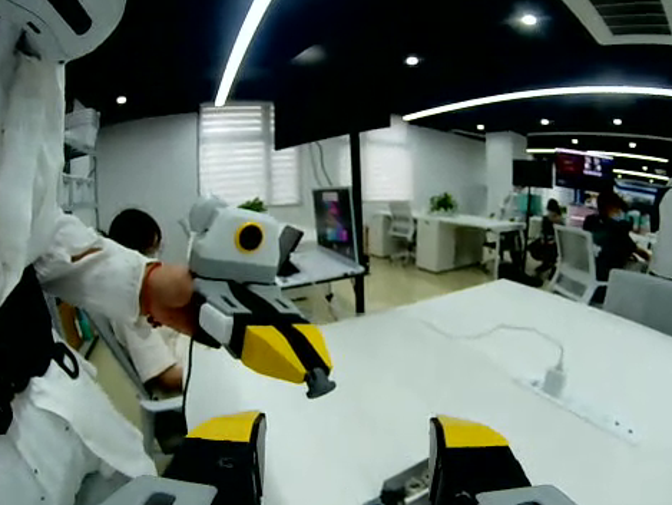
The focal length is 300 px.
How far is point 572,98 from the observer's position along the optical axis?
331.1 cm

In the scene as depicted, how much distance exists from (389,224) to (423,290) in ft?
5.433

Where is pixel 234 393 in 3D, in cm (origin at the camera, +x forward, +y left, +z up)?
(48.2, 18.4, -25.1)

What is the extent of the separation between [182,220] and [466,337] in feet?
13.080

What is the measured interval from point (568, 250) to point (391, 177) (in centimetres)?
380.4

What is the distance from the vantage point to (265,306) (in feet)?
0.802

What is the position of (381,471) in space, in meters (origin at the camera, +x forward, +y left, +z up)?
(0.315, -0.059, -0.280)

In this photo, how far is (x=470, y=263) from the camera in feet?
14.217

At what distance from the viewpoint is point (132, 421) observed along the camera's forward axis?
1.171 meters

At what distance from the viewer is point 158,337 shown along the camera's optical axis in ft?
2.545

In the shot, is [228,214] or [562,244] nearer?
[228,214]

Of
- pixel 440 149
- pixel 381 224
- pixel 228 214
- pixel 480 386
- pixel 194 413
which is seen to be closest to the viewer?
pixel 228 214

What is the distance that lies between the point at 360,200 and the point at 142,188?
399.7cm

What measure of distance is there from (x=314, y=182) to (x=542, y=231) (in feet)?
11.694

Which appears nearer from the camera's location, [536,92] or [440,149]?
[536,92]

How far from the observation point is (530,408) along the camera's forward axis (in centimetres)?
39.2

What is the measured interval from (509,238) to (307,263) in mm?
3723

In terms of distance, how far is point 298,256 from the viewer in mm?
1090

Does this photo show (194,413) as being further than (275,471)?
Yes

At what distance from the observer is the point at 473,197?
620.7cm

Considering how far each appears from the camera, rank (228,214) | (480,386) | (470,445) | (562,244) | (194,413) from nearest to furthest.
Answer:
(470,445), (228,214), (194,413), (480,386), (562,244)

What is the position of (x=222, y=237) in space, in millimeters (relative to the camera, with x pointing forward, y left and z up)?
(241, 94, 13)

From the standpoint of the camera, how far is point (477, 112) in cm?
495.6
